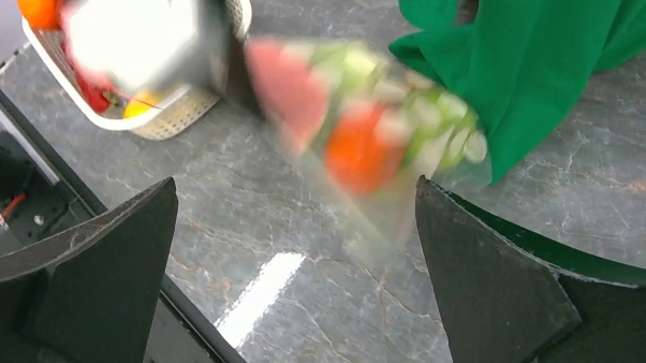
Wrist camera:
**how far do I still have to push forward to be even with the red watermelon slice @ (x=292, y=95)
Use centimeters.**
13.4 centimeters

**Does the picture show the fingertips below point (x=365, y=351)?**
no

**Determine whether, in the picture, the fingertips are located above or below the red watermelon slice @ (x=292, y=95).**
below

